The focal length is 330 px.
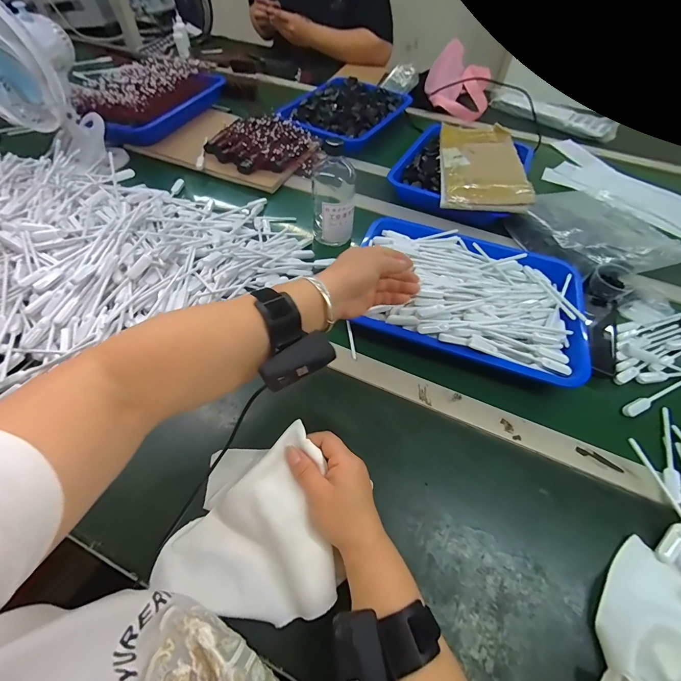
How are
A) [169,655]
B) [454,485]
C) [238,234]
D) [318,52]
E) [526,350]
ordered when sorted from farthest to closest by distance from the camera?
1. [318,52]
2. [238,234]
3. [526,350]
4. [454,485]
5. [169,655]

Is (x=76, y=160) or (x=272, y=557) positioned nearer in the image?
(x=272, y=557)

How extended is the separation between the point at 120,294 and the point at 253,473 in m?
0.35

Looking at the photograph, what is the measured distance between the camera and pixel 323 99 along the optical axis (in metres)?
0.92

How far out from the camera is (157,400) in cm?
26.7

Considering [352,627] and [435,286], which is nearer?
[352,627]

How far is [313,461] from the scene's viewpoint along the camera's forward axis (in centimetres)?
32.4

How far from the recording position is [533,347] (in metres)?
0.46

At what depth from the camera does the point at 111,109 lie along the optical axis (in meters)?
0.78

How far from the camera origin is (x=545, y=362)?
1.496ft

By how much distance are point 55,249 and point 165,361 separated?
433mm

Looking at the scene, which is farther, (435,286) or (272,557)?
(435,286)

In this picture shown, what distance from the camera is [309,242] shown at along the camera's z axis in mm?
626

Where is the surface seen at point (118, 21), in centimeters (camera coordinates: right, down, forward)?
(-83.4, -119.7, 123.7)

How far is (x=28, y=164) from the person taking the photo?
0.65 meters

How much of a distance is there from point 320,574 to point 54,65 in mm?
896

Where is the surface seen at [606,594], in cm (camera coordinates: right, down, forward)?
(25.6, 24.5, 31.7)

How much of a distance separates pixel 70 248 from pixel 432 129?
83.7 centimetres

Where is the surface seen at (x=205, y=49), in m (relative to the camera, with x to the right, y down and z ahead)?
(-0.549, -1.183, 1.339)

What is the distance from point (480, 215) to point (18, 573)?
29.93 inches

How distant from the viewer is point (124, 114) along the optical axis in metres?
0.78

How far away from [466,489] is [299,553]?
20.1 cm

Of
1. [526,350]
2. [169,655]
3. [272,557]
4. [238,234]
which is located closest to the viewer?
[169,655]
